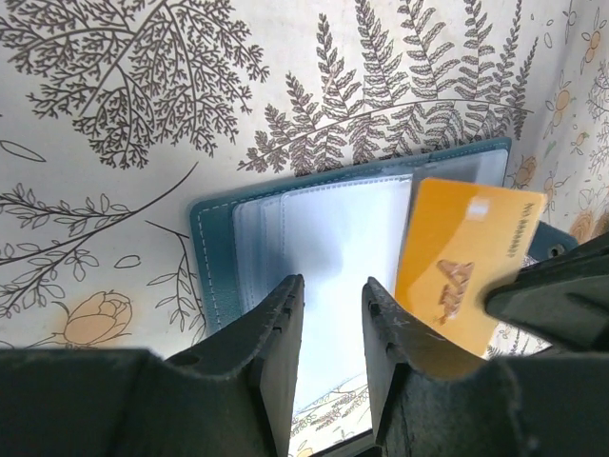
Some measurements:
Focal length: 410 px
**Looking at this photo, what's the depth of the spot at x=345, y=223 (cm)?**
I'd estimate 15.5 centimeters.

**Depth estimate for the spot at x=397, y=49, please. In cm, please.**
Estimated at 14.7 centimeters.

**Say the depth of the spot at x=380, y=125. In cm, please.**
Maybe 15.5 centimeters.

